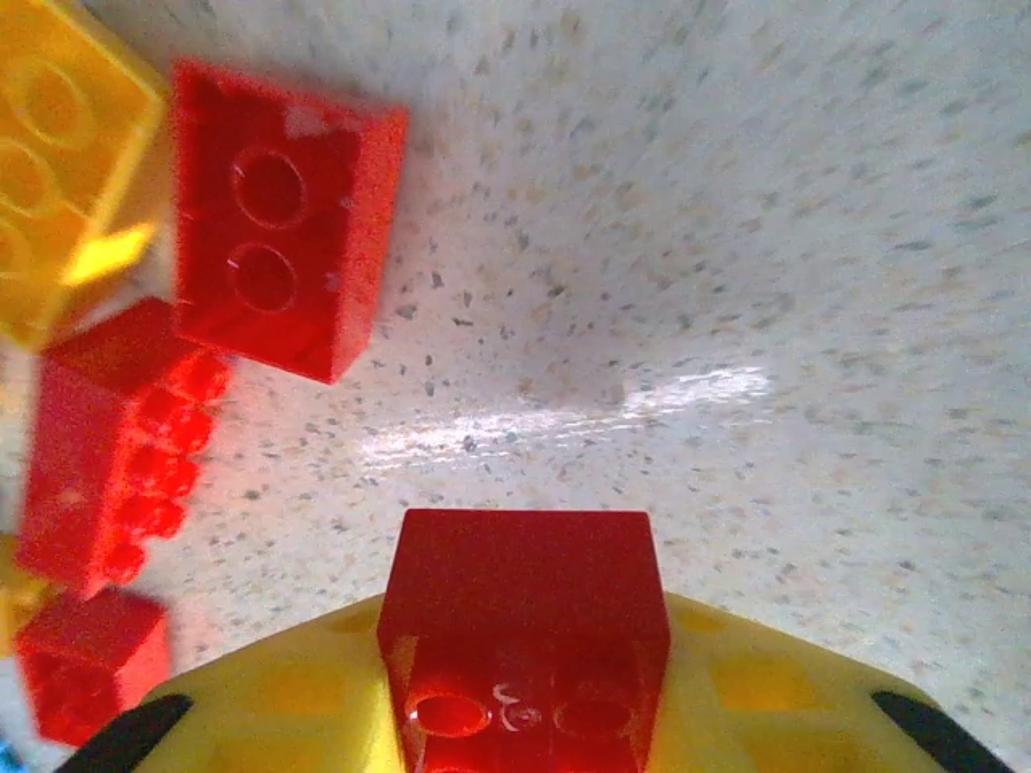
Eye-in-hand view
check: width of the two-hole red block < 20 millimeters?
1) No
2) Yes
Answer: 1)
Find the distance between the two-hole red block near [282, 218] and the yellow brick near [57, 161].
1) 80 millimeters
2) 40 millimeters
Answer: 2)
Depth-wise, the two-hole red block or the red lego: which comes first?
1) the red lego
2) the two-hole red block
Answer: 1)
